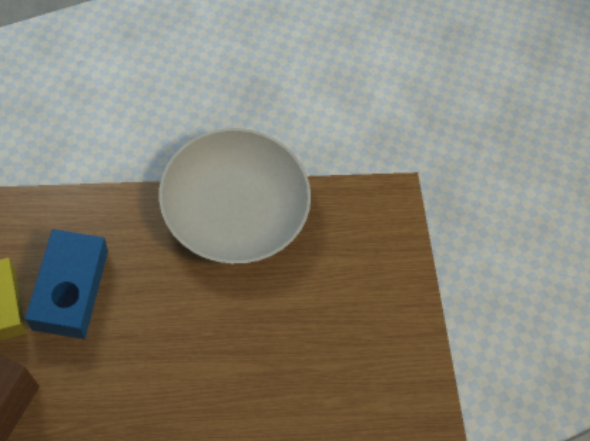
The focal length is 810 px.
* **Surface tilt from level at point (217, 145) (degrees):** 46 degrees
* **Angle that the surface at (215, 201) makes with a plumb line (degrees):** 90 degrees
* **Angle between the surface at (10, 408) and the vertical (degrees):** 0 degrees
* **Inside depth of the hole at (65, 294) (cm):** 2.6 cm
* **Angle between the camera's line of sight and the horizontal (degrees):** 64 degrees
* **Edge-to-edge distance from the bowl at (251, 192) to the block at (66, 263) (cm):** 5.6 cm
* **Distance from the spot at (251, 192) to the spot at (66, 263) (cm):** 18.9 cm
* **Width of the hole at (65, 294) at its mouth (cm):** 2.4 cm
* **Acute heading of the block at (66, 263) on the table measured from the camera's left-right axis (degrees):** 83 degrees
